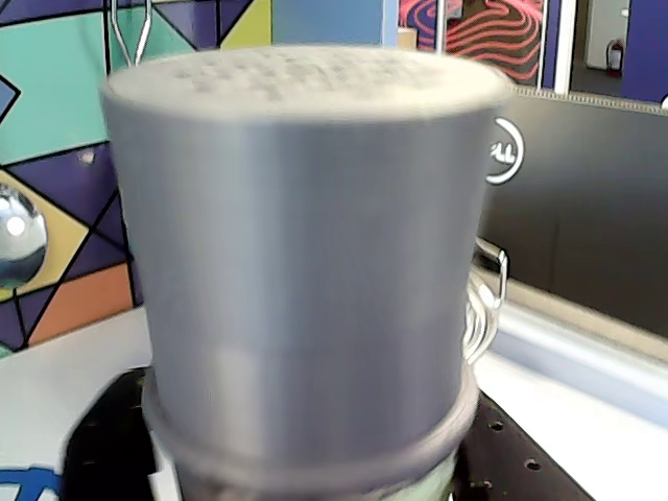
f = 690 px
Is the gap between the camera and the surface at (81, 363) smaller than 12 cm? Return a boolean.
false
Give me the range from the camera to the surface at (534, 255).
55.4 cm
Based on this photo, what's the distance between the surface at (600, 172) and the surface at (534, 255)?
9.2 cm
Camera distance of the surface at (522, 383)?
23.6 cm
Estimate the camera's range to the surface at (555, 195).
52.3 cm
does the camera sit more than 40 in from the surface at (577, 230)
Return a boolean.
false
